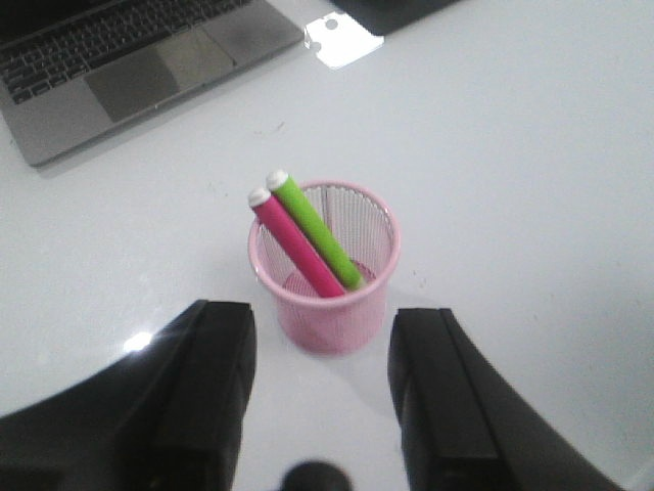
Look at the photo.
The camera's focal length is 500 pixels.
distance camera to pixel (419, 418) (cm) ... 8.5
measured depth of pixel (199, 233) (cm) ... 41.6
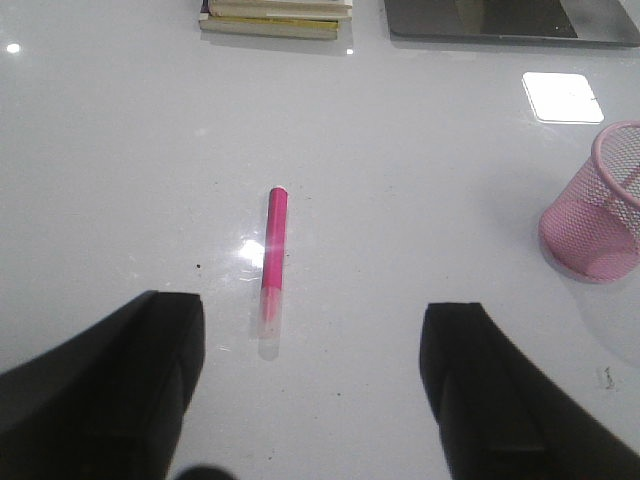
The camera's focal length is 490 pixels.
distance camera to pixel (309, 89) (cm) ... 50.5
measured depth of pixel (158, 120) (cm) ... 46.4
